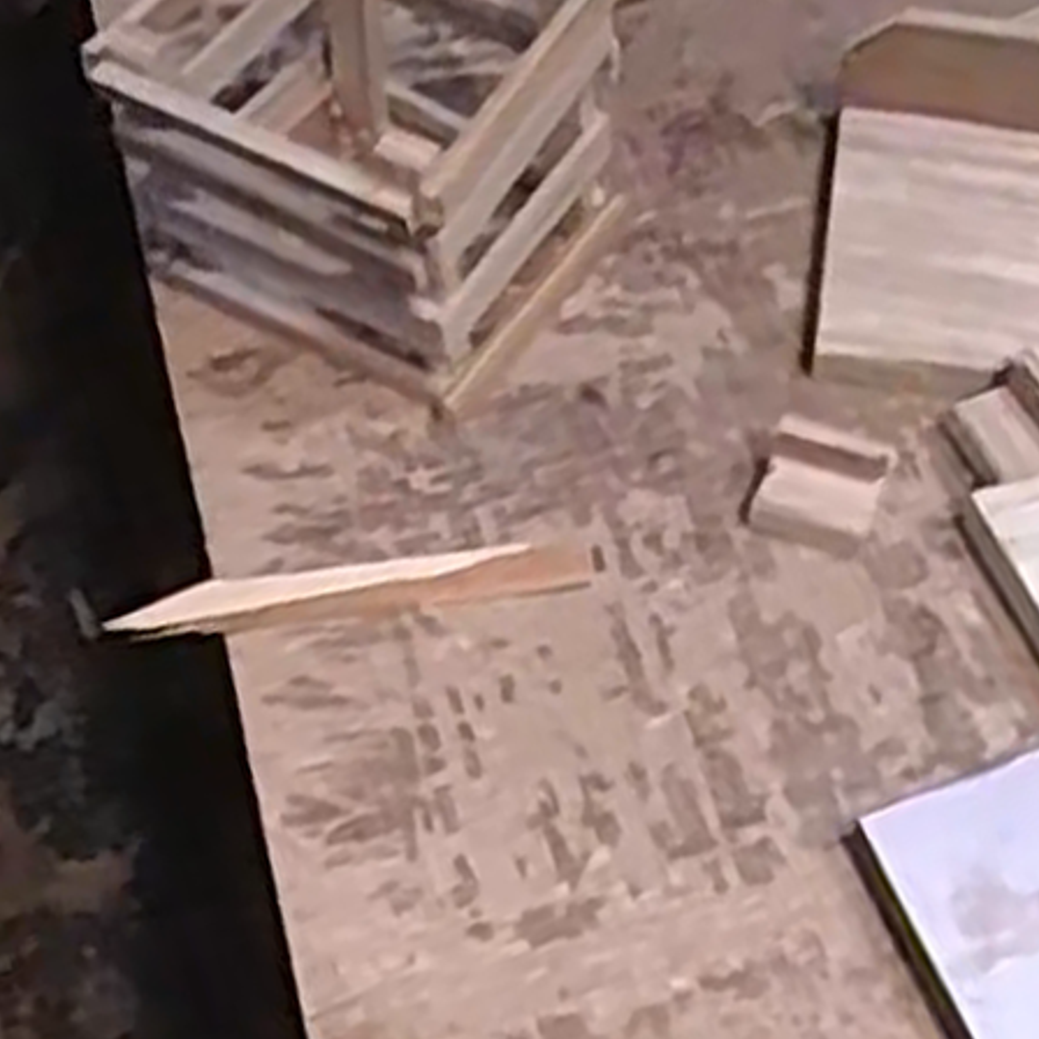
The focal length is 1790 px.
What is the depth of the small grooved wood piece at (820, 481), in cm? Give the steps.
Endpoints: (761, 466), (880, 508)
Real size: about 4.2 cm
Size in pixels = sqrt((880 - 761)^2 + (508 - 466)^2) = 126 px
Depth = focal length * real size / size in pixels = 1790 * 4.2 / 126 = 59.7 cm
